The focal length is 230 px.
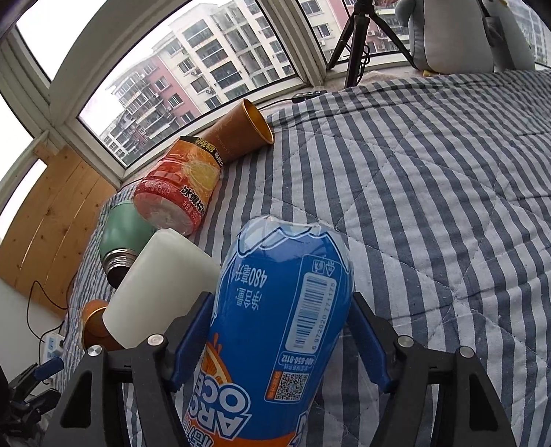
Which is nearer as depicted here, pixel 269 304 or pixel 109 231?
pixel 269 304

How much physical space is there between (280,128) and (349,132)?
0.108 metres

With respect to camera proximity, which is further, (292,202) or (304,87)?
(304,87)

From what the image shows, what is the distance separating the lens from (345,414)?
90mm

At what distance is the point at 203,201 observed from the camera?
0.234 meters

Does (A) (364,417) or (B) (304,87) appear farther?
(B) (304,87)

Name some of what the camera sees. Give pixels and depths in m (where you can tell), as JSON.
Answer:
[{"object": "tripod", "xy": [356, 28]}, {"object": "brown paper cup", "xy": [238, 131], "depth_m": 0.252}, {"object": "blue-and-orange drink cup", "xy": [286, 312], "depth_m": 0.079}]

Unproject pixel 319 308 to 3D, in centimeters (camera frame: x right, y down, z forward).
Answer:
(1.7, 3.3, 8.2)

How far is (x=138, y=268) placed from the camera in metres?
0.142

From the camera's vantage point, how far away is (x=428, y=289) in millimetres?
112

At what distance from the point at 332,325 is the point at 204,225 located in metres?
0.197

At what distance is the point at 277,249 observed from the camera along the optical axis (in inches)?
3.39

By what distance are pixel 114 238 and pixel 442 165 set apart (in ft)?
1.147

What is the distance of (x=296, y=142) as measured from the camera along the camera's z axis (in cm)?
26.5

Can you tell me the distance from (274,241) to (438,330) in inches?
4.28

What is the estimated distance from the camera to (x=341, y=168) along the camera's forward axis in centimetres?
20.6

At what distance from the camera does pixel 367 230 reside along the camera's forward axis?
0.515 feet

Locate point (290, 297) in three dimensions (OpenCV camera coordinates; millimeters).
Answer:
(6, 27, 81)
